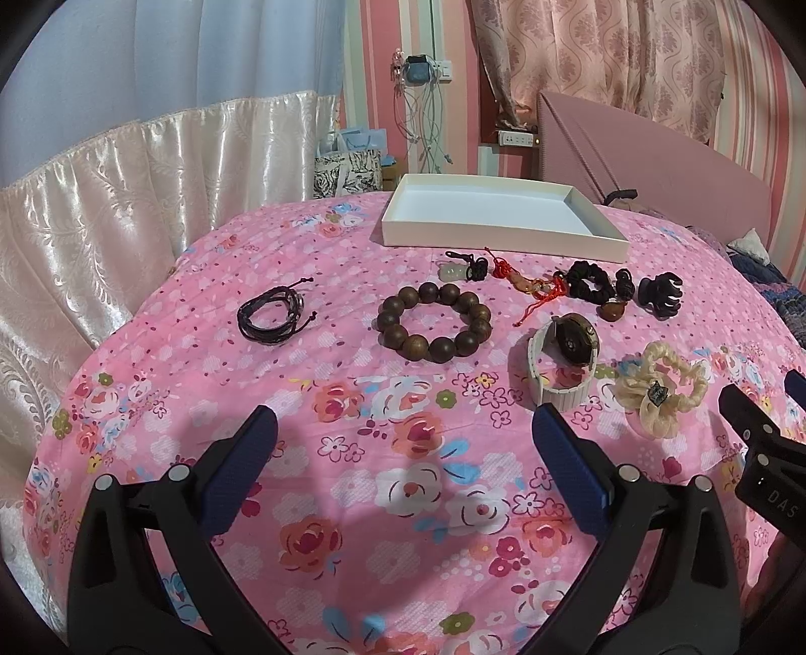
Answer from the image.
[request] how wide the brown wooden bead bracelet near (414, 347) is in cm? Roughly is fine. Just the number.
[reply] 9
